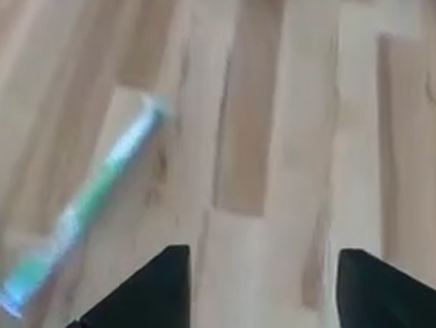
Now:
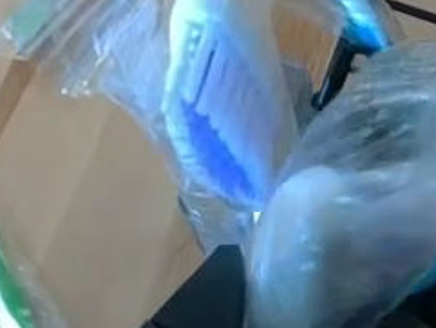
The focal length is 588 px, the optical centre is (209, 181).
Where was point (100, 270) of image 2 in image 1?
out of view
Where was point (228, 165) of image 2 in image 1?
out of view
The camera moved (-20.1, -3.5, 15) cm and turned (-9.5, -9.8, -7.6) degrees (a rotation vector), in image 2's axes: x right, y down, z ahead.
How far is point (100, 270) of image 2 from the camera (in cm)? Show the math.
Match in image 1: out of view, so can't triangulate
Depth by eye ≈ 24.9 cm
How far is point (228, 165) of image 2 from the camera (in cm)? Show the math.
Match in image 1: out of view, so can't triangulate
Depth by eye ≈ 9.1 cm
